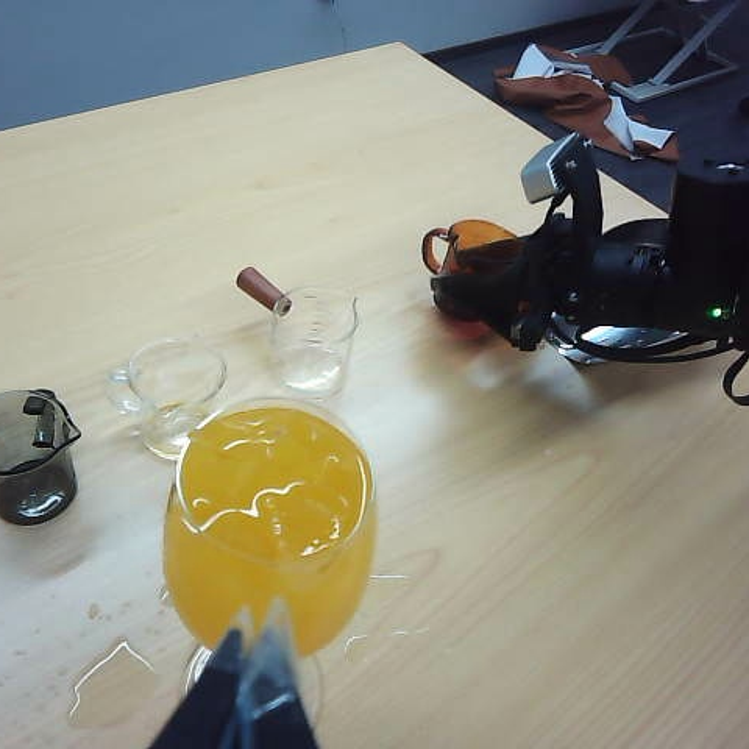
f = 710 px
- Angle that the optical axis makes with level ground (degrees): 47
